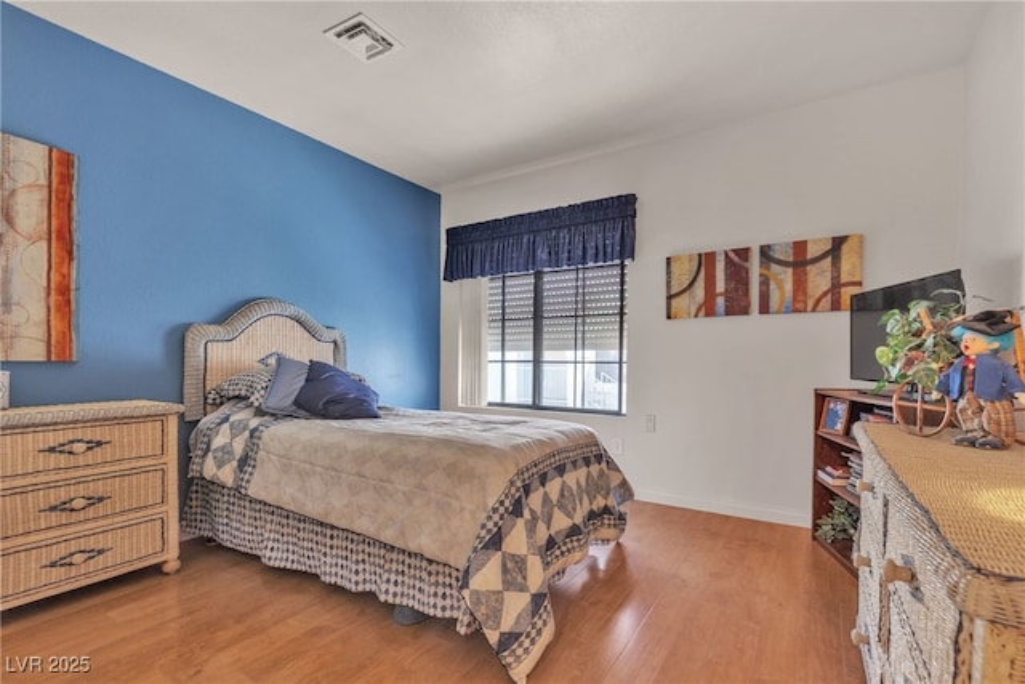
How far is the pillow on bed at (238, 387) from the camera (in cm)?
263.5
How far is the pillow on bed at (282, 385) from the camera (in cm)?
258.6
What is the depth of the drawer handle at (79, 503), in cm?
189.2
